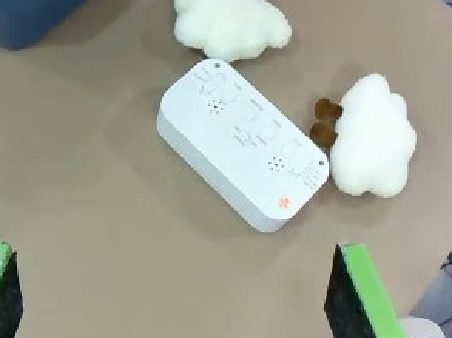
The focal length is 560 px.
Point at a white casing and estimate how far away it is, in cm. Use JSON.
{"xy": [256, 159], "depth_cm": 40.9}
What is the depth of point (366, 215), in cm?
44.3
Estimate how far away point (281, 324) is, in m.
0.406
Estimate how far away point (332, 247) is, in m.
0.431
